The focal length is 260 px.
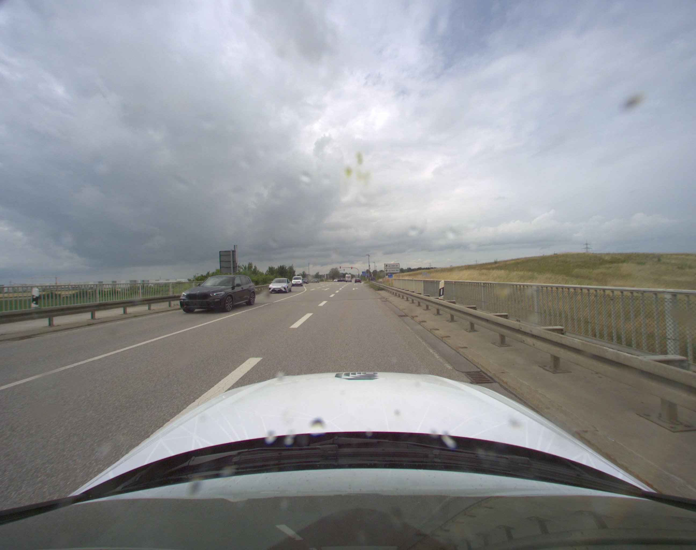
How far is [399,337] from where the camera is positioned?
6.33 m

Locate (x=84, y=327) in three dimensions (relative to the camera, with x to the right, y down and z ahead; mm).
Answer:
(-8746, 1750, 8492)

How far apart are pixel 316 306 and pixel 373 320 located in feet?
17.2

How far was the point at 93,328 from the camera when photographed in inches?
331

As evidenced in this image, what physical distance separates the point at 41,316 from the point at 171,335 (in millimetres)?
4581

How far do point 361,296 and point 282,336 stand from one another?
45.6 feet

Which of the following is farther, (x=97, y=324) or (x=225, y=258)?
(x=225, y=258)

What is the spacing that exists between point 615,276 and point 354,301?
47514 mm

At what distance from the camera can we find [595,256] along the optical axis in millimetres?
59261

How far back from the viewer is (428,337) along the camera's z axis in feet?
21.0

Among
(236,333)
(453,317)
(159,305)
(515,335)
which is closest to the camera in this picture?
(515,335)

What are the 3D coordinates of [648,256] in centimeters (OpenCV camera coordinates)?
(6405, -364, 5639)

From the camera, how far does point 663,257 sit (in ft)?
185

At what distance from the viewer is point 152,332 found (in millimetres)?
7730

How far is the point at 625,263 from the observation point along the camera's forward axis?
51616mm

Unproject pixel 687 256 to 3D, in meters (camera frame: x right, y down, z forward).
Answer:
(73.77, -3.76, 57.42)

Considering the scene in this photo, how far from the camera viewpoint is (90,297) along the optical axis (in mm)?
12307

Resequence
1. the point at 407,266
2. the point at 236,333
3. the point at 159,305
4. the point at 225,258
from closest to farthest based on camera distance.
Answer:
the point at 236,333, the point at 159,305, the point at 407,266, the point at 225,258

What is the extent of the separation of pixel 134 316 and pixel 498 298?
1332 centimetres

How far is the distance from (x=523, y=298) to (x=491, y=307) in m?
1.38

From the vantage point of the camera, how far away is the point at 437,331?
21.8ft

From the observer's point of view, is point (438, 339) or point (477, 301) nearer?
point (438, 339)

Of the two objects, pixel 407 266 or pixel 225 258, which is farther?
pixel 225 258
